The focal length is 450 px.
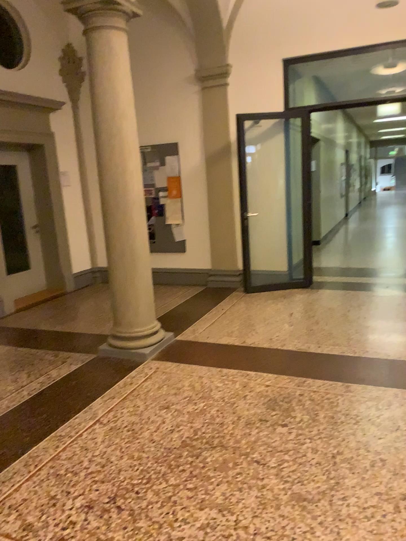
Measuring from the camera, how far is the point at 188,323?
15.7 feet

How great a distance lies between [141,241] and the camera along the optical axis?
400 cm

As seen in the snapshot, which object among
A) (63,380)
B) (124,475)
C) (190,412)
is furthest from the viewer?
(63,380)

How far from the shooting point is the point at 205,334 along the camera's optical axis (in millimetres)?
4430

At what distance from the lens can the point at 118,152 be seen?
376 cm

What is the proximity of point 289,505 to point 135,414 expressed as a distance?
1.25m

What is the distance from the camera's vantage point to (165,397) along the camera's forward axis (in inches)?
126

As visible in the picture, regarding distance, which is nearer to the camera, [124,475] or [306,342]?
[124,475]

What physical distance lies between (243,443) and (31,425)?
1.40 meters

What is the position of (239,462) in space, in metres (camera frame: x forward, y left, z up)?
(2.40, -0.20, -1.06)

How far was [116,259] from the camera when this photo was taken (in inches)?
155

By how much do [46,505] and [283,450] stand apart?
1.25 metres

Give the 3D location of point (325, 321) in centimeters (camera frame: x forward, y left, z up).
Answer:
(463, -127, -59)

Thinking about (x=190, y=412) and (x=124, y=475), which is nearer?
(x=124, y=475)

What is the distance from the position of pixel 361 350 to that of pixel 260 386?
3.63 feet

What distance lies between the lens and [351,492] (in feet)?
7.01

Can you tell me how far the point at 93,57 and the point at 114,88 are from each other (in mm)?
330

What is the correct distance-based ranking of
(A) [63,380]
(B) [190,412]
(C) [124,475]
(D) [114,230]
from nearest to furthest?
1. (C) [124,475]
2. (B) [190,412]
3. (A) [63,380]
4. (D) [114,230]

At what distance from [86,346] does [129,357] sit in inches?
25.6

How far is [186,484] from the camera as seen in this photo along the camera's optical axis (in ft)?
7.42

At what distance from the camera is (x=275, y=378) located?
11.2ft

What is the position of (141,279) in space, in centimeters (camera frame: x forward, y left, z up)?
(406, 55, -13)
